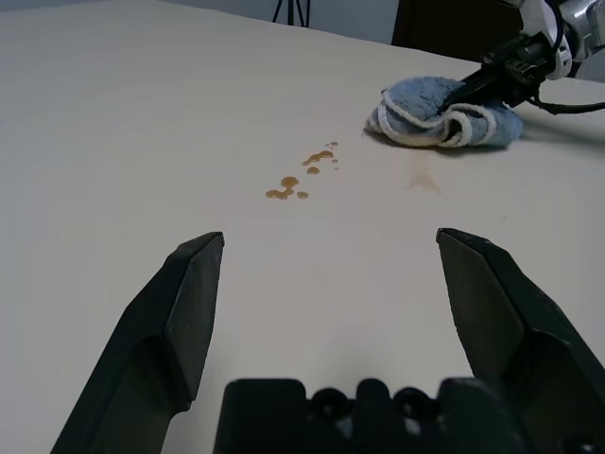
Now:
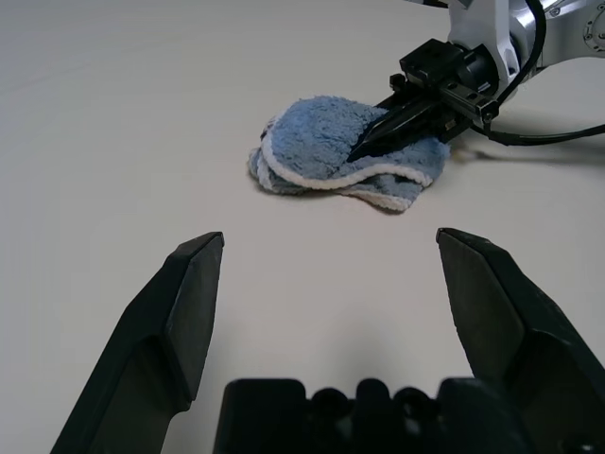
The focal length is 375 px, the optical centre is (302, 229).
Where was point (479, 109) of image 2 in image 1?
moved
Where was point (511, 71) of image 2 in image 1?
moved
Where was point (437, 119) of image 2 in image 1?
moved
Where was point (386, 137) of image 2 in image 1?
moved
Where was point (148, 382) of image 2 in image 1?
on the gripper
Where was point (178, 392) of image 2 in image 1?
on the gripper
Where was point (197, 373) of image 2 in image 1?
on the gripper
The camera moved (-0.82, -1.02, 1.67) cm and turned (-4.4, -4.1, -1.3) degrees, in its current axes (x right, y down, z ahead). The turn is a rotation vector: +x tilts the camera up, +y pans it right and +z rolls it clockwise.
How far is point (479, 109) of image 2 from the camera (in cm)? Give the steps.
Match in image 1: it moved, so can't triangulate
Depth ≈ 25.2 cm
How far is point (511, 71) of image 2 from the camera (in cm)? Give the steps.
Match in image 1: it moved, so can't triangulate
Depth ≈ 28.1 cm
